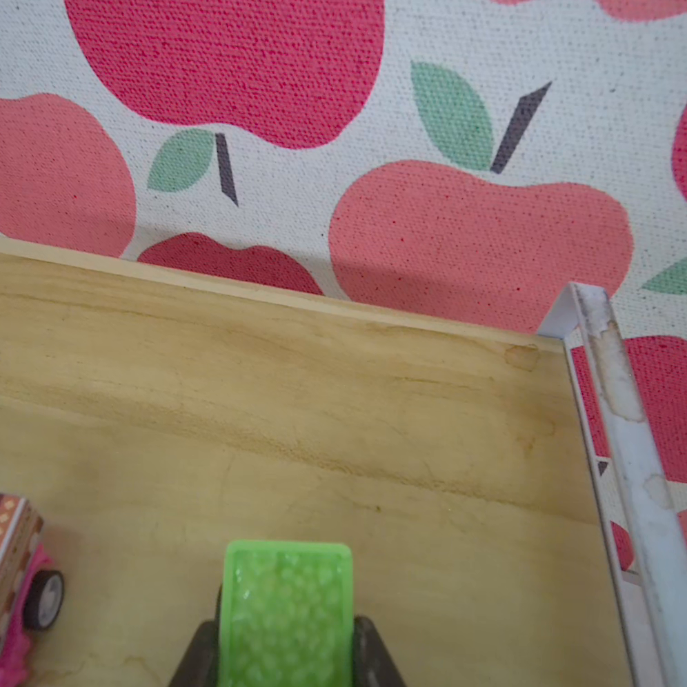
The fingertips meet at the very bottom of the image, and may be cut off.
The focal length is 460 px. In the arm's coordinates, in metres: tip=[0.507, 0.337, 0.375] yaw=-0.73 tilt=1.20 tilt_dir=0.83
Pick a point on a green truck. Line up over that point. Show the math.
Green truck: at (283, 681)
Going straight down, the gripper lands at: (281, 647)
Gap right in the image ≈ 0.000 m
Gap up in the image ≈ -0.008 m
Image right, in the arm's axes = (cos(yaw), sin(yaw)) = (cos(-0.73), sin(-0.73)) = (0.745, -0.667)
Image up, in the arm's axes = (-sin(yaw), cos(yaw)) = (0.667, 0.745)
Move = gap right * image right + gap up * image up = 0.000 * (0.745, -0.667) + (-0.008) * (0.667, 0.745) = (-0.005, -0.006) m
New position = tip + move = (0.507, 0.337) + (-0.005, -0.006) = (0.502, 0.331) m
Length of the move = sqrt((-0.005)^2 + (-0.006)^2) = 0.008 m
Lined up already (within 0.02 m)? 0.008 < 0.02, so yes
